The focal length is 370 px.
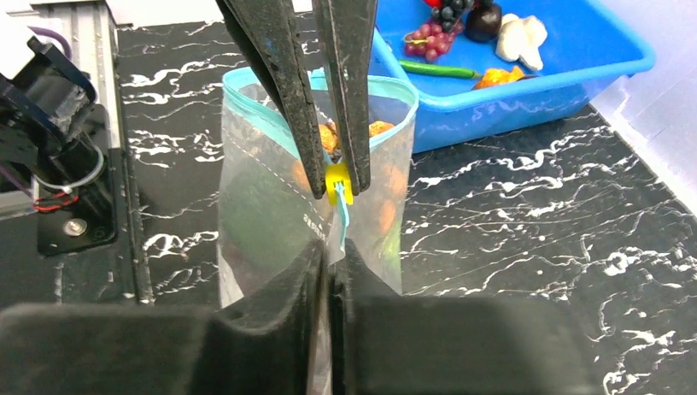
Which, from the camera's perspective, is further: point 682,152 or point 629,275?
point 682,152

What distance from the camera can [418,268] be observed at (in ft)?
1.361

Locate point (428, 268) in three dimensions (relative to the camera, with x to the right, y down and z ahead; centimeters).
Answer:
(9.0, 8.1, 41.7)

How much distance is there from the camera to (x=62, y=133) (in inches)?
12.54

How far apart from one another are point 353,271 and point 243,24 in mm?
71

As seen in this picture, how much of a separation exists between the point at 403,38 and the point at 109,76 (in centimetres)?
43.7

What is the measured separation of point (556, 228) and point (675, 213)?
20.2cm

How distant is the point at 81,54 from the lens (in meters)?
0.515

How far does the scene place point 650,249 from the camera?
479 millimetres

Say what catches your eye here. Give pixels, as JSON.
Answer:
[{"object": "zip-top bag", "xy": [258, 216]}]

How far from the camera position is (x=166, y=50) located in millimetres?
543

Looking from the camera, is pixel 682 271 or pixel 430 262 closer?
pixel 430 262

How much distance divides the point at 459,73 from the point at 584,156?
0.227 m

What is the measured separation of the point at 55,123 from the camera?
0.308 m

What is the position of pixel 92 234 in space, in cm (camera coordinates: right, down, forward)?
(-26.2, 3.8, 37.5)

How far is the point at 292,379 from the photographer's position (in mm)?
67

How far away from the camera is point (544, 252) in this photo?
1.482 feet

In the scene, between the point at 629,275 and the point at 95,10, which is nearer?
the point at 629,275
